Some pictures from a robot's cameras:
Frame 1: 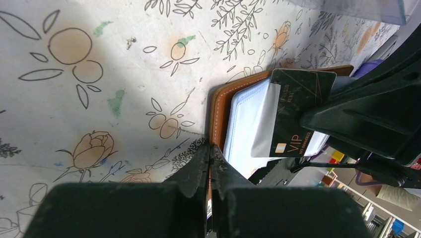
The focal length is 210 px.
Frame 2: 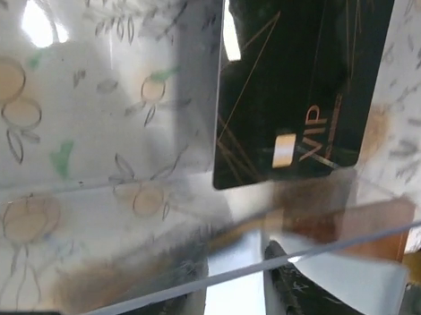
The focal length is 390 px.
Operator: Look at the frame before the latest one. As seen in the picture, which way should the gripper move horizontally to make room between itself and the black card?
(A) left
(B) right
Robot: (A)
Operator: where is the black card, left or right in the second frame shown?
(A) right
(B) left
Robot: (A)
